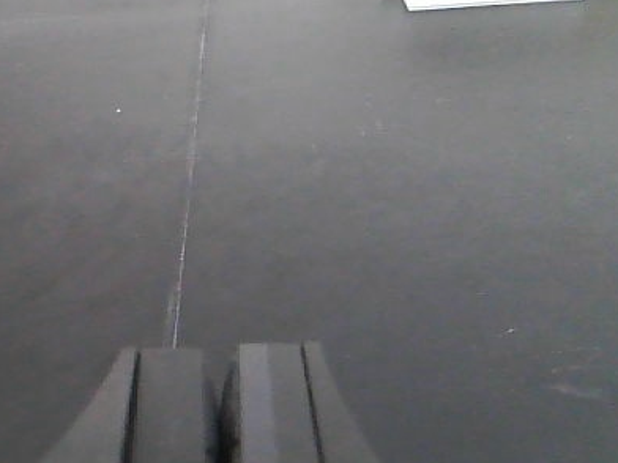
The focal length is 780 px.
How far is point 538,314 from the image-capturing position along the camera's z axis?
33.9cm

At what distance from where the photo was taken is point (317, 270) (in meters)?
0.361

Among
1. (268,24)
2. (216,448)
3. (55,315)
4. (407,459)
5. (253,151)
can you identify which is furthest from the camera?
(268,24)

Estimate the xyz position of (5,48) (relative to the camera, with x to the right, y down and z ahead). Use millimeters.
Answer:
(-230, -140, 569)

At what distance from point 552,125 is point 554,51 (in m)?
0.099

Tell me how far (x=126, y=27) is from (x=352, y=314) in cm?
35.9

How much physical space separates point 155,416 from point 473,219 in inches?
12.25

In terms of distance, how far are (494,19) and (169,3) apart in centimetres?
25.5

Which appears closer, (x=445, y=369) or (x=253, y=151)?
(x=445, y=369)

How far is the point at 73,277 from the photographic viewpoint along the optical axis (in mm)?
355

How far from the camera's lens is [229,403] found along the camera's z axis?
0.102 meters

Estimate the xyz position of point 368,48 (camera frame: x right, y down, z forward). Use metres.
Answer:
(0.041, -0.129, 0.549)

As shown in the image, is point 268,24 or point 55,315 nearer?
point 55,315

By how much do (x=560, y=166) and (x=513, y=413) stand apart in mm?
172

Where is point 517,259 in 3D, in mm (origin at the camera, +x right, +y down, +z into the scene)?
(93, 12, 367)

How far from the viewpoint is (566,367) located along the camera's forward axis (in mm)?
315

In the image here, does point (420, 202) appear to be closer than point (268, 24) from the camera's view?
Yes

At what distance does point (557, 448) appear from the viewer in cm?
28.7

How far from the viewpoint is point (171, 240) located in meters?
0.378

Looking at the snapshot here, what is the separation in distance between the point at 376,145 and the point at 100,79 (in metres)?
0.204

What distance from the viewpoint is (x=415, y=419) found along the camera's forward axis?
295 millimetres

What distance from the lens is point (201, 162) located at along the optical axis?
0.435 metres

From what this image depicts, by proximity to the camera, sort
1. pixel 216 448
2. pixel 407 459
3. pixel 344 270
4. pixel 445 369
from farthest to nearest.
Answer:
pixel 344 270 > pixel 445 369 > pixel 407 459 > pixel 216 448
